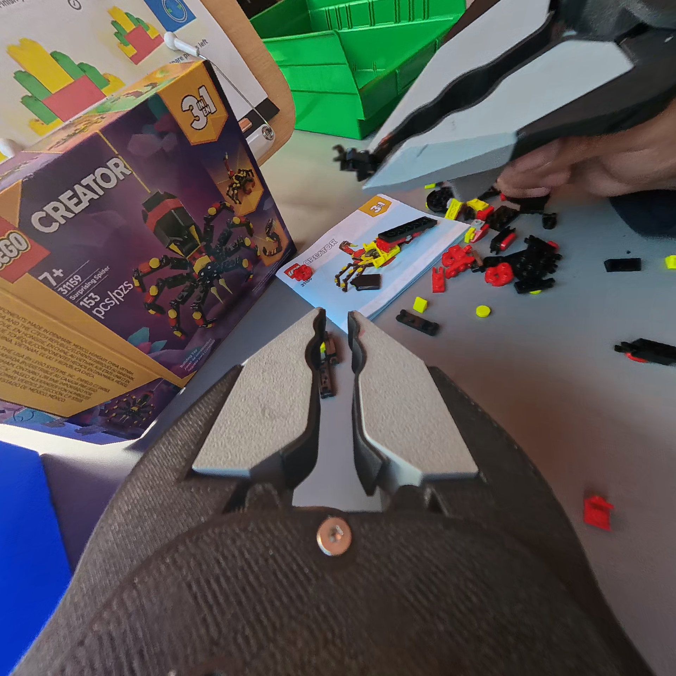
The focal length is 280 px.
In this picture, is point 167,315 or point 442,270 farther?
point 442,270

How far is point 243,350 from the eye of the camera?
225 mm

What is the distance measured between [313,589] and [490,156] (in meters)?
0.154

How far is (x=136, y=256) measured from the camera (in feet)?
0.530

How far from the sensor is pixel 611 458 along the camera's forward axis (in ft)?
0.436

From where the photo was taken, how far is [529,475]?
6.3cm

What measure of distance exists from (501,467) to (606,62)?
150 mm

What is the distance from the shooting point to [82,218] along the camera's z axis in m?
0.137

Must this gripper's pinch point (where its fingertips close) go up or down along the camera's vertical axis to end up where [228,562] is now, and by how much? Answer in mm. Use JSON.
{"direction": "down", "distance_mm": 52}

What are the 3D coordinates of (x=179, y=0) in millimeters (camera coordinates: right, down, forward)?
(-128, -272, 229)

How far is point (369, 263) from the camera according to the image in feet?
0.782

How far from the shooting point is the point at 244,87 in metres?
0.261

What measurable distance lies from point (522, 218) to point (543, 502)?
0.767 feet

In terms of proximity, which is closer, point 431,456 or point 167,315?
point 431,456

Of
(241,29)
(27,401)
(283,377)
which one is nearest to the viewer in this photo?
(283,377)

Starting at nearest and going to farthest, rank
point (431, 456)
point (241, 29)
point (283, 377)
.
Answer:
1. point (431, 456)
2. point (283, 377)
3. point (241, 29)

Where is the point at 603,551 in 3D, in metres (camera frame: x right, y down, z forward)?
(0.110, 0.089, 0.118)

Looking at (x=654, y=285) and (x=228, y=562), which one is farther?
(x=654, y=285)

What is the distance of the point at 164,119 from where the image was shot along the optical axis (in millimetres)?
151

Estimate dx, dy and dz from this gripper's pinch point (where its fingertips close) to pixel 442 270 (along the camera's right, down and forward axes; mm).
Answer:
(78, -35, 60)

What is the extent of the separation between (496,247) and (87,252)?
0.830ft

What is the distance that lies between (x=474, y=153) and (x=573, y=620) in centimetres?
14.4

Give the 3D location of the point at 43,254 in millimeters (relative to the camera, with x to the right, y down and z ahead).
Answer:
(-136, -39, 131)

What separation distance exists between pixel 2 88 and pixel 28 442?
0.816 feet

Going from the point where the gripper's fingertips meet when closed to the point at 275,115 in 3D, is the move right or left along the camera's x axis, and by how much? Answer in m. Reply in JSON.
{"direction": "left", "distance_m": 0.061}

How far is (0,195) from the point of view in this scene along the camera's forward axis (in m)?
0.115

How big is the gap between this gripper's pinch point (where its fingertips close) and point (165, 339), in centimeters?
12.5
